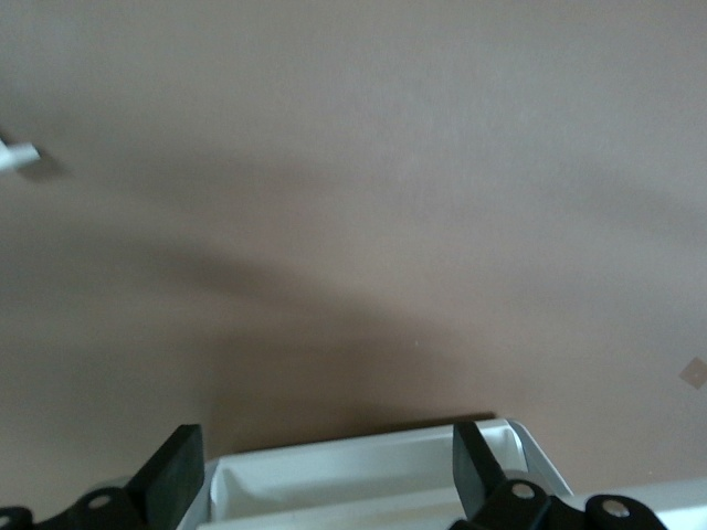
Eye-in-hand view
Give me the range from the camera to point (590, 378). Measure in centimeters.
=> Around 38.2 cm.
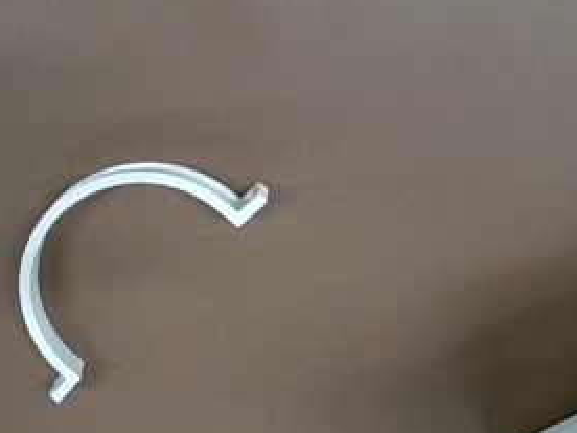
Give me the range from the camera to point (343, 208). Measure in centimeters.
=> Around 52.8 cm.
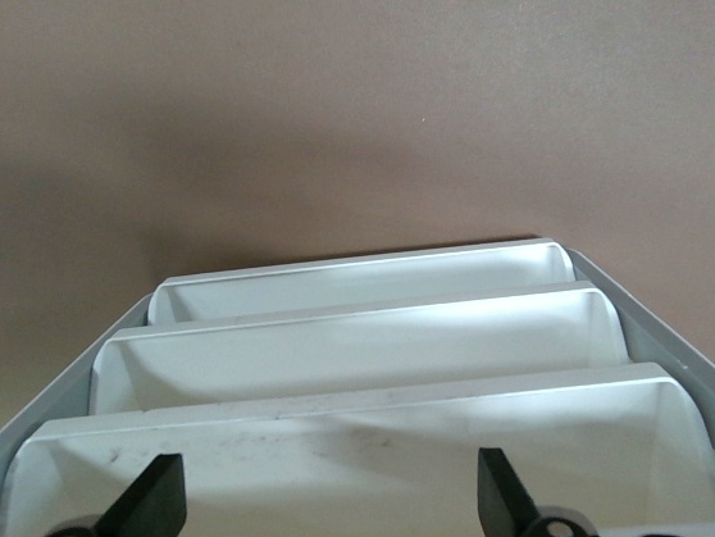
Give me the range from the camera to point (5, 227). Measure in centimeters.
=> Around 32.2 cm.
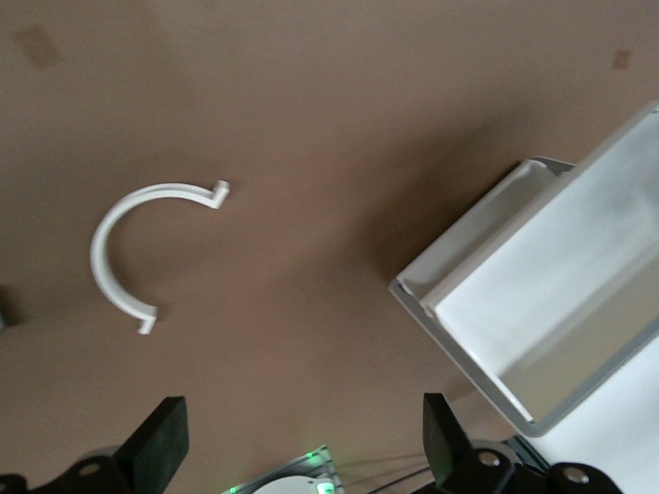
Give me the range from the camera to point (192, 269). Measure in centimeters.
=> Around 46.6 cm.
